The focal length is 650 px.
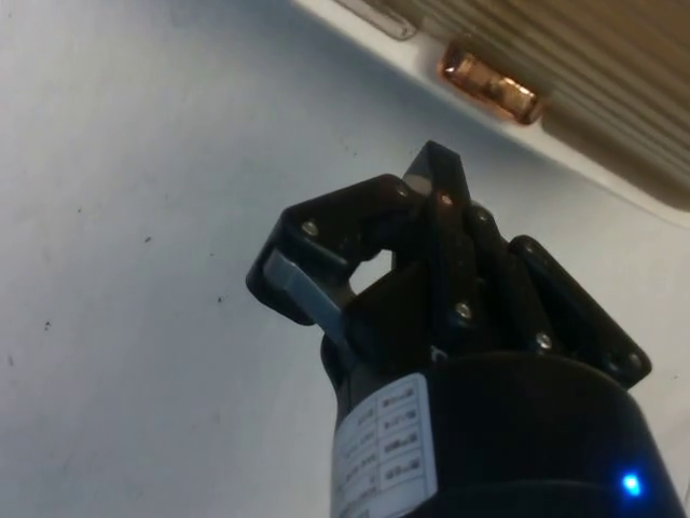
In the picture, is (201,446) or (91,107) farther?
(201,446)

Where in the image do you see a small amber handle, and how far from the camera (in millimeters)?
(490,85), 245 millimeters

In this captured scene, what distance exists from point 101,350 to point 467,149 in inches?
10.07

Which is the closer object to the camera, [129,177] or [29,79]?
[29,79]

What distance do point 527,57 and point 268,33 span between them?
0.166 m

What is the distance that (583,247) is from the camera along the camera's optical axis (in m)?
0.445

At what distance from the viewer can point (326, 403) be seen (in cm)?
45.7

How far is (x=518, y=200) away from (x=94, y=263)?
263mm

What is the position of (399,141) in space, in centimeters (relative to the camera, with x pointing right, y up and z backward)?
(3.1, 7.7, -39.1)

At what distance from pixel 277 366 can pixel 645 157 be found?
260 millimetres

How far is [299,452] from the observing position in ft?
1.536

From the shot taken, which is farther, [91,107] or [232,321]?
[232,321]

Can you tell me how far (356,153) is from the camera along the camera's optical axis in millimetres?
389

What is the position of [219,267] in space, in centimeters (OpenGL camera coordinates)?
(-7.8, 0.2, -40.0)

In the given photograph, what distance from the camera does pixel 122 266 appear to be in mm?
388

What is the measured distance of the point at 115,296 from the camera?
15.51 inches

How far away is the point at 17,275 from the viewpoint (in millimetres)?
378

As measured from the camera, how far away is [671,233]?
0.453 m
